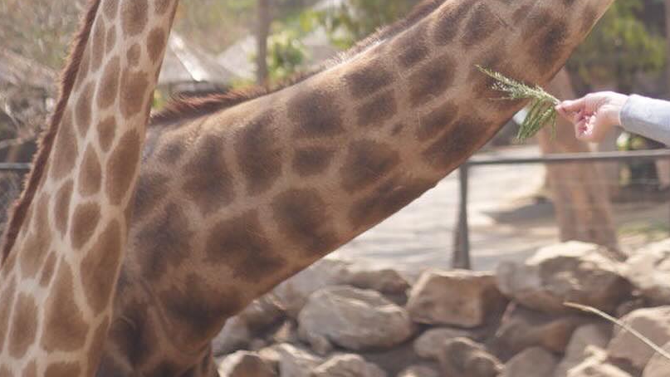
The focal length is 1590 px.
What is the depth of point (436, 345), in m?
10.234
